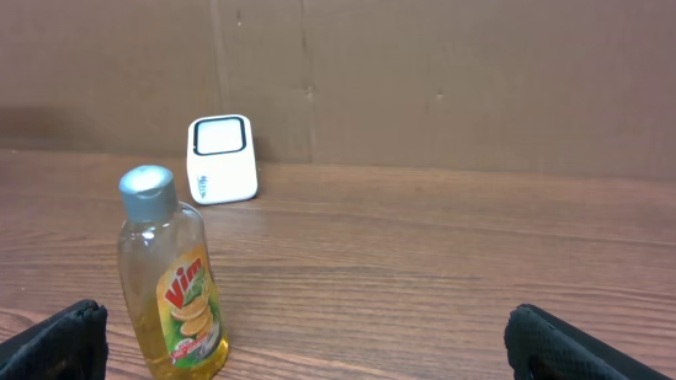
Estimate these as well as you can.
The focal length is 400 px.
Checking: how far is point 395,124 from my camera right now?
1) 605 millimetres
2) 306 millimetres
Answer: 1)
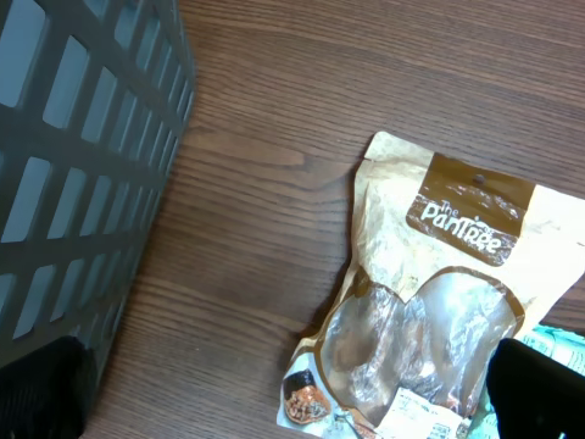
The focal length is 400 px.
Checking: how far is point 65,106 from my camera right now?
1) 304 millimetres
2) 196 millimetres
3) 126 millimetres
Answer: 3)
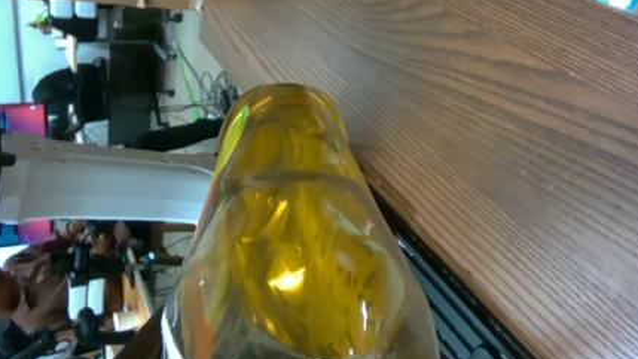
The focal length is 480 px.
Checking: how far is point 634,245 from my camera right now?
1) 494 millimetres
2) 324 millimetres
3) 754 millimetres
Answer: 2)
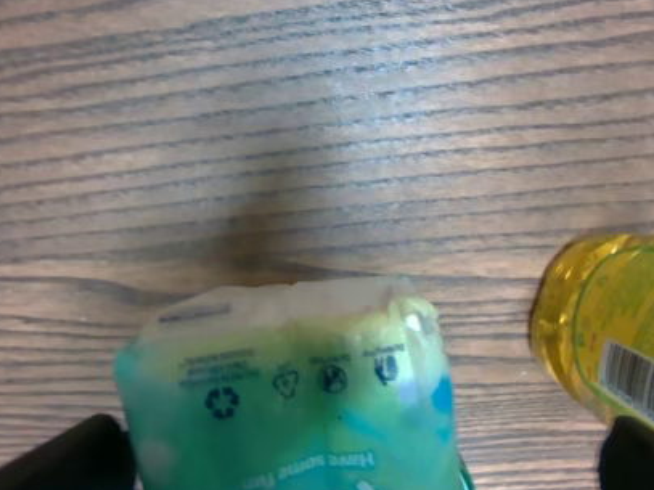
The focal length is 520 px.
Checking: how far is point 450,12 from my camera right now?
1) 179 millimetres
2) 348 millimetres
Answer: 1)
